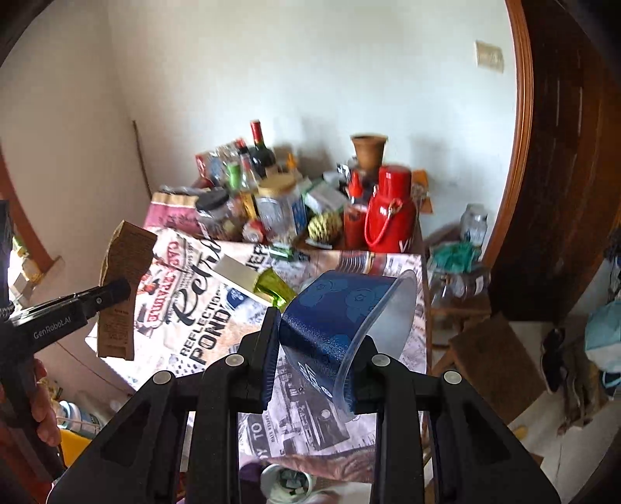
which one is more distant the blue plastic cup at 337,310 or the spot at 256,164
The spot at 256,164
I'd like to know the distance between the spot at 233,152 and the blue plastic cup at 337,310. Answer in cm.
84.7 cm
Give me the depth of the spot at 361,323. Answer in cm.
8.8 cm
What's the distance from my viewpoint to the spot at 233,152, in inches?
31.2 in
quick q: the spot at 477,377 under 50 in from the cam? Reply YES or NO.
YES
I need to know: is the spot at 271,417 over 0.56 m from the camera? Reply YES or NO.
NO
